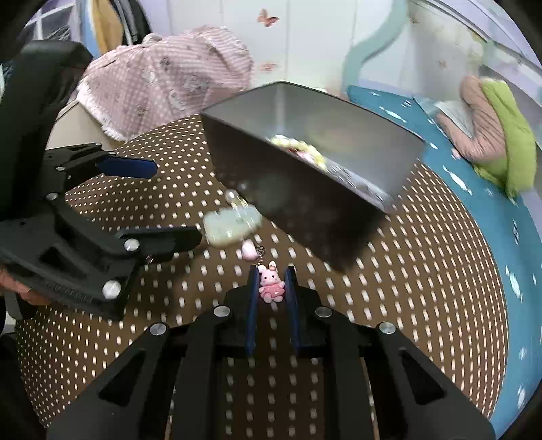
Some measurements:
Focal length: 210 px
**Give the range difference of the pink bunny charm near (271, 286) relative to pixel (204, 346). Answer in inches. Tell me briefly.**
2.6 inches behind.

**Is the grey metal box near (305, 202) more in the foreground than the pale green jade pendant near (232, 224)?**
yes

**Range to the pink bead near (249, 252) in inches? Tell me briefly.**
About 5.4 inches from the camera.

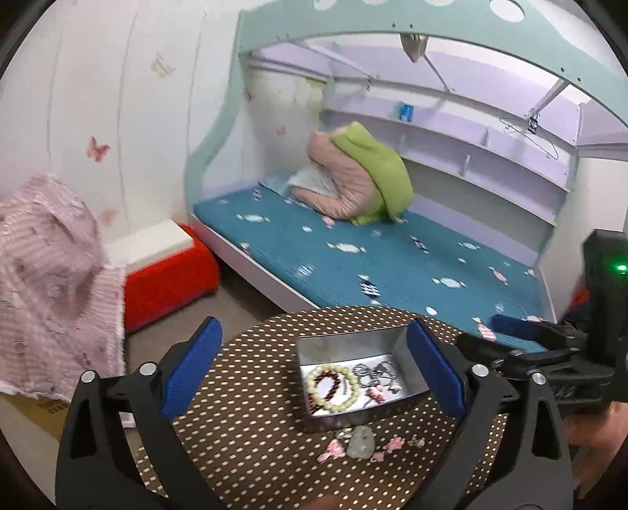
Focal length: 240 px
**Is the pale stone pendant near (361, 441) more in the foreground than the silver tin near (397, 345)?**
yes

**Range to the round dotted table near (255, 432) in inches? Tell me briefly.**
About 7.9 inches from the camera.

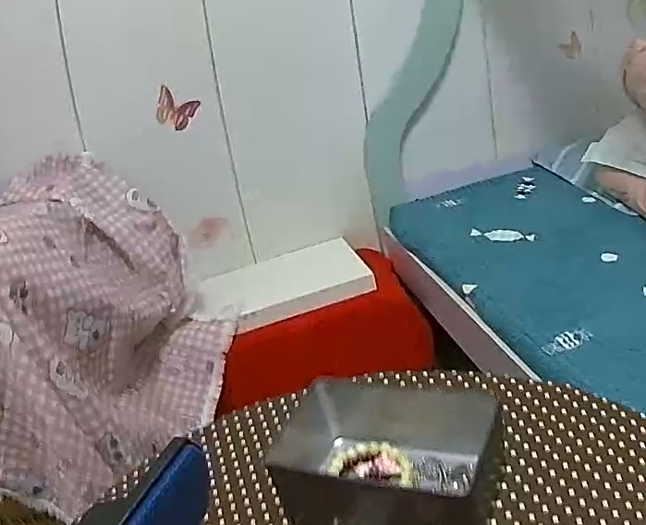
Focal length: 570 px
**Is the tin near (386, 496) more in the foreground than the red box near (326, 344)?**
yes

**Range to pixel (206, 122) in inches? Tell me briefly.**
About 59.5 inches from the camera.

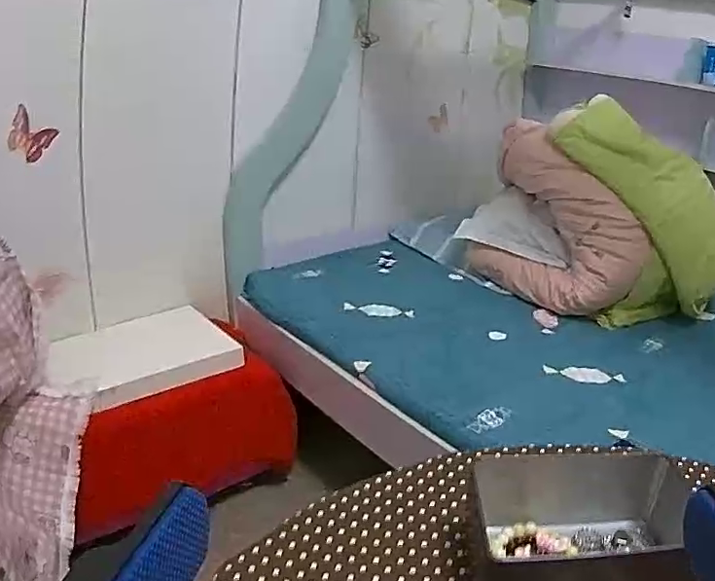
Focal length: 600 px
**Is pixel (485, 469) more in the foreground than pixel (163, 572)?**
no

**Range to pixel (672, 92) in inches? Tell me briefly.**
About 63.1 inches from the camera.

